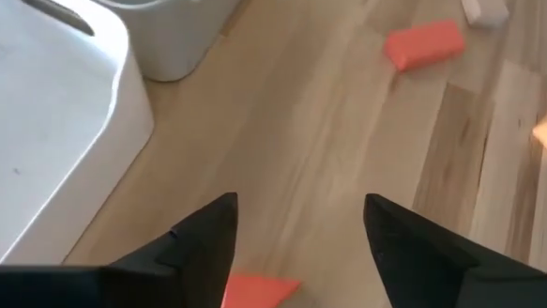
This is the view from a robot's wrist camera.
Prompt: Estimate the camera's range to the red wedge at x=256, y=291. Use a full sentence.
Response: The depth of the red wedge at x=256, y=291 is 15.6 centimetres.

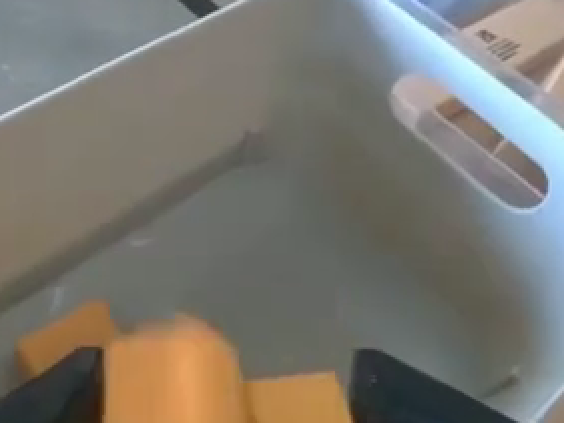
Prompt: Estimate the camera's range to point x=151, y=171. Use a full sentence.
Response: The depth of point x=151, y=171 is 21.9 centimetres.

